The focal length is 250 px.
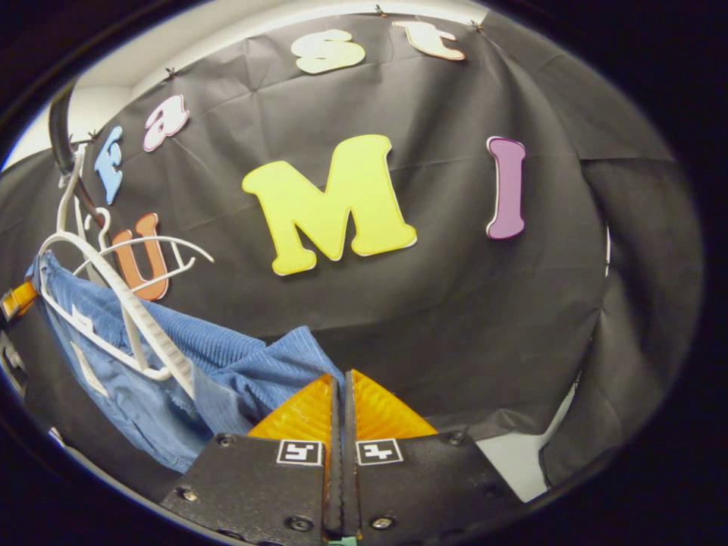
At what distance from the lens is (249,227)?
529 mm

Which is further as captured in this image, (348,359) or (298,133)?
(348,359)

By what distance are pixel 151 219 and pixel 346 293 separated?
0.65 metres

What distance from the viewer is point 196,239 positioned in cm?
53.1

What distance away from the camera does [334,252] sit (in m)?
0.54

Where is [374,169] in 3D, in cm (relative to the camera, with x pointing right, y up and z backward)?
(2.7, 25.8, -48.9)

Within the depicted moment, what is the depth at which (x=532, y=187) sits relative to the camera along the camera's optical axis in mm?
495

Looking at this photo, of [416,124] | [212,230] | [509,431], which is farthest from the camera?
[509,431]

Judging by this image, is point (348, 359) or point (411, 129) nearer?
point (411, 129)

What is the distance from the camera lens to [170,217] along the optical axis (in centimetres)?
51.4

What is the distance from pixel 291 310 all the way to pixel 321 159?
0.42 meters

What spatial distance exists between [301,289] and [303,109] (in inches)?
20.57

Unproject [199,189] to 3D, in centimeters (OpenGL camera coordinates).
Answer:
(-43.3, 25.9, -50.2)

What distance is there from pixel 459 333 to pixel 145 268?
0.98 metres

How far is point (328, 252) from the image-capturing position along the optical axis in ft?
1.77

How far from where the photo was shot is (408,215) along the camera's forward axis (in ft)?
1.70

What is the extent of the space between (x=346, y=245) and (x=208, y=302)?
0.42 m

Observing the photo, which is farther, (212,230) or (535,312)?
(535,312)

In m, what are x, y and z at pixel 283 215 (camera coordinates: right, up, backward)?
(-0.180, 0.150, -0.519)

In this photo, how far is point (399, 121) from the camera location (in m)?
0.47

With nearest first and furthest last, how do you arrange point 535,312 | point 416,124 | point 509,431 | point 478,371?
point 416,124, point 535,312, point 478,371, point 509,431

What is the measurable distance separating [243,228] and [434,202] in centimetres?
45.6

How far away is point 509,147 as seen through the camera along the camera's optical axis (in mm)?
453
